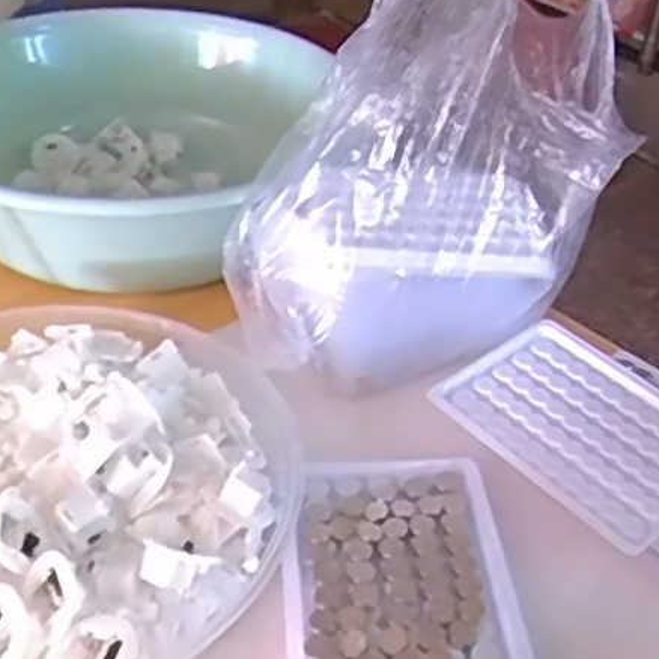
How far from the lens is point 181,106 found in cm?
72.9

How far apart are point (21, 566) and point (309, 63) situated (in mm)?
441

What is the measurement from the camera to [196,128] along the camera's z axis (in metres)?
0.726

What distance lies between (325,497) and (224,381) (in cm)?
7.9

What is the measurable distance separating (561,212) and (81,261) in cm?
27.5

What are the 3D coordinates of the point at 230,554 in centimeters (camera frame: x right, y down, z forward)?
(-4.2, 9.6, 41.9)

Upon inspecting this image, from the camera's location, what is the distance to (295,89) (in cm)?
70.2

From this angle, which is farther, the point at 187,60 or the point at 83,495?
the point at 187,60

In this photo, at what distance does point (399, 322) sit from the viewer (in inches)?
19.73

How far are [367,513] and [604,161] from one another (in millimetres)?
193

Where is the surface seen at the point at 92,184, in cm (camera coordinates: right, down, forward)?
(-16.7, -10.3, 67.6)

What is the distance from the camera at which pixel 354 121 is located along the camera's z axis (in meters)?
0.433

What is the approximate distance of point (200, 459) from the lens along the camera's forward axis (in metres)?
0.439

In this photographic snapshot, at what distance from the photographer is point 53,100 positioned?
717 millimetres

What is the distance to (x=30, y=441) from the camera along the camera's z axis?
44.0 cm

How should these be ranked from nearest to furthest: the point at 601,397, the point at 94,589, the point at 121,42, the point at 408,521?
the point at 94,589
the point at 408,521
the point at 601,397
the point at 121,42

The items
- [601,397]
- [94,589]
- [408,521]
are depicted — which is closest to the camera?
[94,589]

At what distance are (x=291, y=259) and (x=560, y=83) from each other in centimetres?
17.1

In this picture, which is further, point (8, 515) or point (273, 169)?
point (273, 169)

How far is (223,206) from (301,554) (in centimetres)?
19.7

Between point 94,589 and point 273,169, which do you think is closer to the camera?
point 94,589

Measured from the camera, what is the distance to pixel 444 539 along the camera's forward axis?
0.430m

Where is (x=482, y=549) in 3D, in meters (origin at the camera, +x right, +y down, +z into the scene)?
(0.068, 0.097, 0.424)
